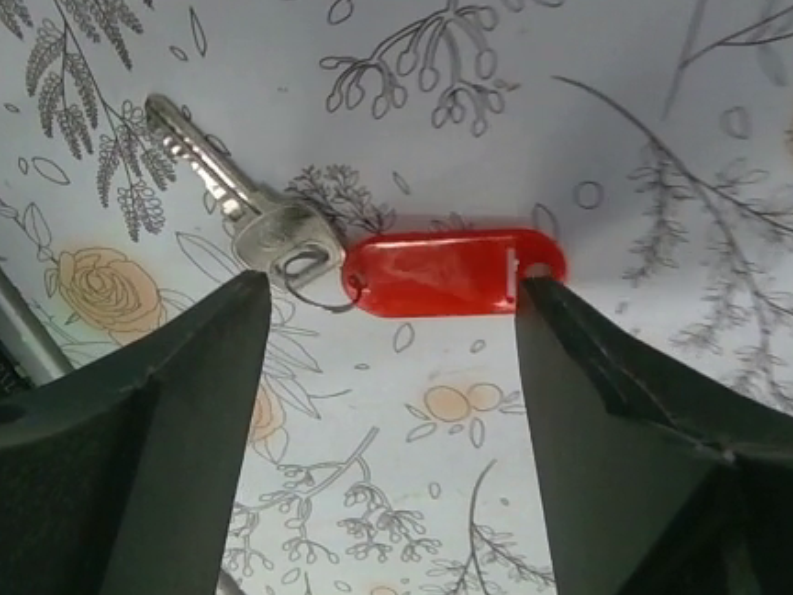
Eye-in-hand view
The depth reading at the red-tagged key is 15.4 centimetres.
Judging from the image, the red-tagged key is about 4.9 centimetres long.
